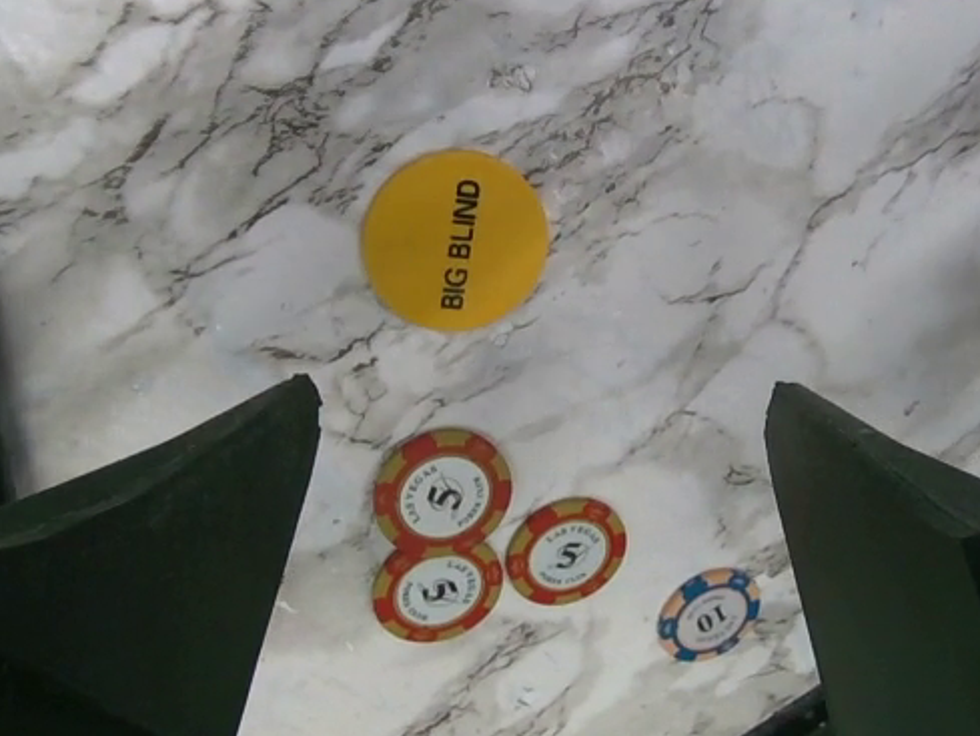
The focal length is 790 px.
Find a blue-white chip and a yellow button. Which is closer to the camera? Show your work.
Blue-white chip: pixel (710, 614), depth ~ 28.4 cm
Yellow button: pixel (455, 243), depth ~ 20.0 cm
Compare the depths: 20.0 < 28.4
Closer to the camera: yellow button
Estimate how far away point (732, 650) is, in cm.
29.8
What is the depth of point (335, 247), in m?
0.194
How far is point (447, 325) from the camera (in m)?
0.208
